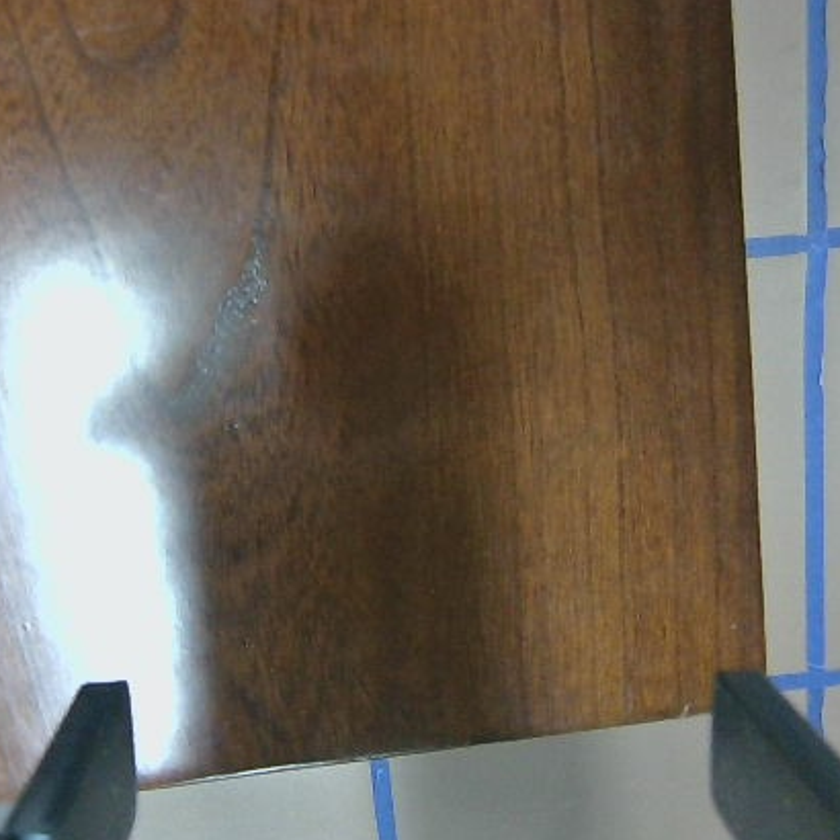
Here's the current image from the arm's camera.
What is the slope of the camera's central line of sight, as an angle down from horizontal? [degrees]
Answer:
73°.
